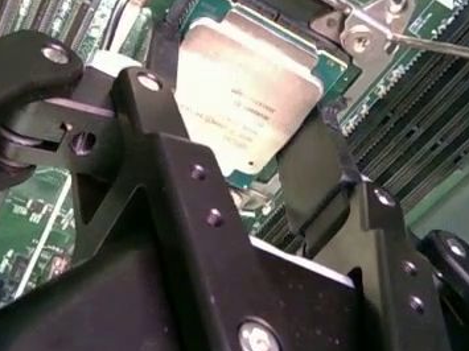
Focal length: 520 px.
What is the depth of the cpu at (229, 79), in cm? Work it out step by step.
Real size ≈ 4.2 cm
Endpoints: (181, 43), (296, 130)
Size in pixels = √((296 - 181)² + (130 - 43)²) = 144 px
Distance from the camera = focal length × real size / size in pixels = 520 × 4.2 / 144 = 15.2 cm
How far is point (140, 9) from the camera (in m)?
0.146
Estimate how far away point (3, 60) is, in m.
0.094
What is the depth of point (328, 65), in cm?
14.9
